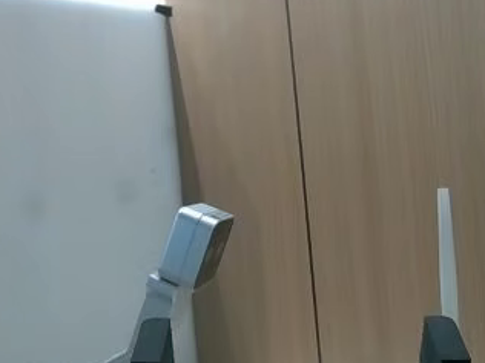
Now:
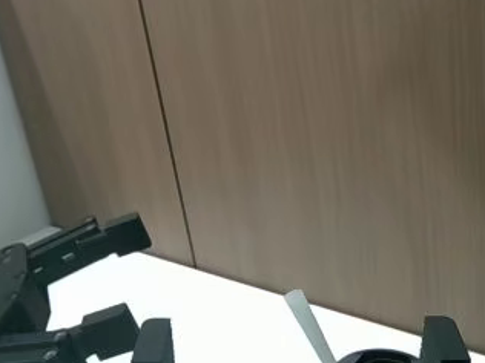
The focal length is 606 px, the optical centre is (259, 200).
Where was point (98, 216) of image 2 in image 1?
out of view
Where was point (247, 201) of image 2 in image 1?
out of view
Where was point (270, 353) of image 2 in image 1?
out of view
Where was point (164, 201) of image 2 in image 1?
out of view
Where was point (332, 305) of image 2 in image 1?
out of view
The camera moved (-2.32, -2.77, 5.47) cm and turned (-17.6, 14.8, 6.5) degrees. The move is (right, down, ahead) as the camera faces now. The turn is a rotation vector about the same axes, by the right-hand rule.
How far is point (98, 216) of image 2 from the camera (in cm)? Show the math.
Same point in image 1: out of view, so can't triangulate
Depth by eye ≈ 93.0 cm
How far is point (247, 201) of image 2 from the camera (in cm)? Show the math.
Same point in image 1: out of view, so can't triangulate
Depth by eye ≈ 68.2 cm
